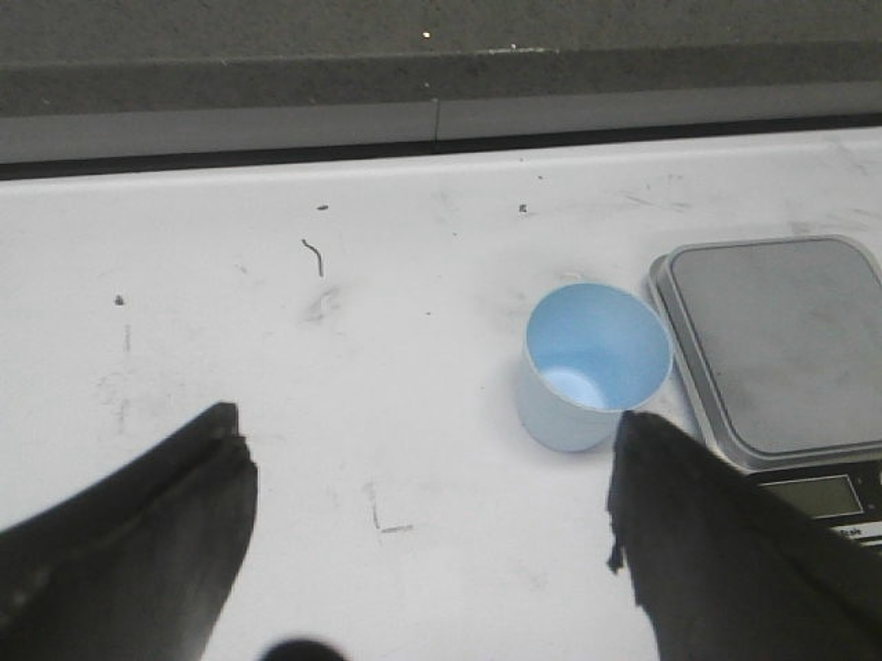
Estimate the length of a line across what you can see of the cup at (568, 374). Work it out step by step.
Real size ≈ 9.6 cm
Edge pixels: (522, 421), (642, 302)
Apparent size = √((642 - 522)² + (421 - 302)²) = 169 px
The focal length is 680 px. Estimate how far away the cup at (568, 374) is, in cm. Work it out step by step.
Distance = focal length × real size / apparent size = 680 × 9.6 / 169 = 38.6 cm
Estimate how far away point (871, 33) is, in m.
0.48
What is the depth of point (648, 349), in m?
0.36
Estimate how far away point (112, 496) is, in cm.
7.9
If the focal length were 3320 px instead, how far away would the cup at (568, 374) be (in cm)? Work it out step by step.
Distance = focal length × real size / apparent size = 3320 × 9.6 / 169 = 188.6 cm
